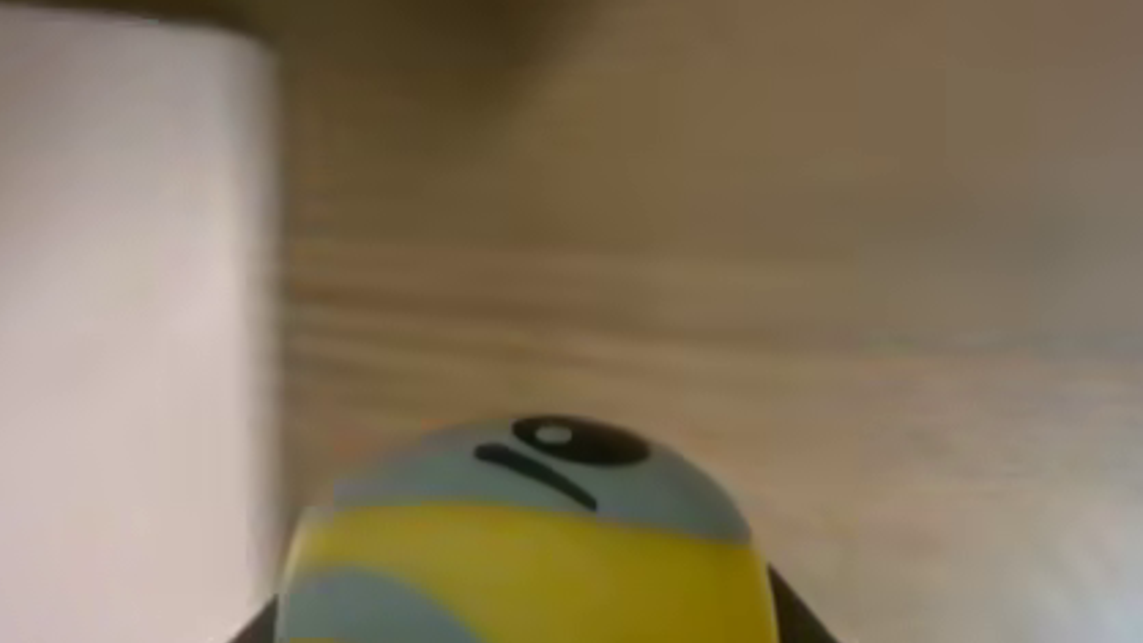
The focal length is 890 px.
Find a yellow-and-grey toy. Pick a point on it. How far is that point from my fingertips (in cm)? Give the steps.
Where the fingertips would meet: at (498, 621), depth: about 9.5 cm
Yellow-and-grey toy: at (523, 625), depth: about 7.1 cm
Ahead = object depth - fingertip depth = 7.1 - 9.5 = -2.4 cm
Right of the fingertips: about 0.2 cm
Down from the fingertips: about -0.8 cm
Straight-line distance = sqrt(ahead^2 + right^2 + down^2) = sqrt((-2.4)^2 + 0.2^2 + (-0.8)^2) = 2.5 cm
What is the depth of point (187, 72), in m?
0.224
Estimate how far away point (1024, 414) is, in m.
0.173
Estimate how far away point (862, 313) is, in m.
0.180
